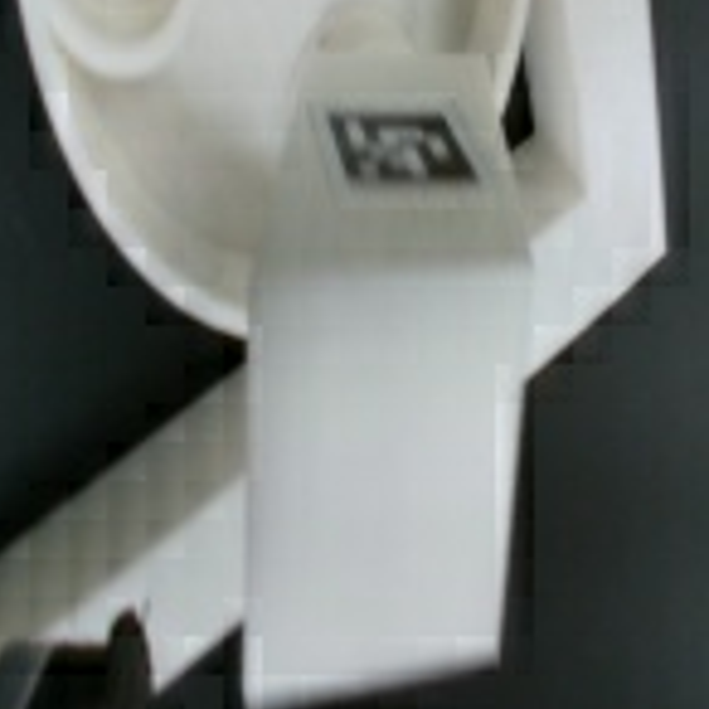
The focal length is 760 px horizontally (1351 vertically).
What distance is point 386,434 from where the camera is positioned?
0.313ft

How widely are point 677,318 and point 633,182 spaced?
0.201ft

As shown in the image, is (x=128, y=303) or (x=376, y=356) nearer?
(x=376, y=356)

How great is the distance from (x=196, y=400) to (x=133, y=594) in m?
0.03

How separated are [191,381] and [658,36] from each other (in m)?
0.14

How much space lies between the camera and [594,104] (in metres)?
0.17

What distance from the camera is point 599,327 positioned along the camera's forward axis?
225 millimetres

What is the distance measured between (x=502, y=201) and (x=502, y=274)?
0.45 inches

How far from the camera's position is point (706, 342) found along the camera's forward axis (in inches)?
9.31

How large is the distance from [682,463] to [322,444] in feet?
0.62

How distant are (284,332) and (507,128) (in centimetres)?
12.1

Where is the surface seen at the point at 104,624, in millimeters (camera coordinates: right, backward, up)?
(-54, -177, -33)

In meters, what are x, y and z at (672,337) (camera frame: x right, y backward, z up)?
(0.099, -0.233, 0.003)

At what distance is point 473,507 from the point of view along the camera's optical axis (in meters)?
0.10

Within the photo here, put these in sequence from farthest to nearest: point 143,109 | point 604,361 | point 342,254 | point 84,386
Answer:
point 604,361 → point 84,386 → point 143,109 → point 342,254

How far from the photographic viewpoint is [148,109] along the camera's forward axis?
0.556 ft

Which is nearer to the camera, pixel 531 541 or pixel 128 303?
pixel 128 303

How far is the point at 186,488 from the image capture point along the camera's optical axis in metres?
0.18

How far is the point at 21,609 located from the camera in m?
0.18

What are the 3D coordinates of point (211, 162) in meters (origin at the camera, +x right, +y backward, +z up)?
(-0.032, -0.176, 0.024)

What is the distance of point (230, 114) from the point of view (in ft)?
0.57

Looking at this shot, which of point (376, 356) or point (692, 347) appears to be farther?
point (692, 347)

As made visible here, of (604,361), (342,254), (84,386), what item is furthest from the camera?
(604,361)
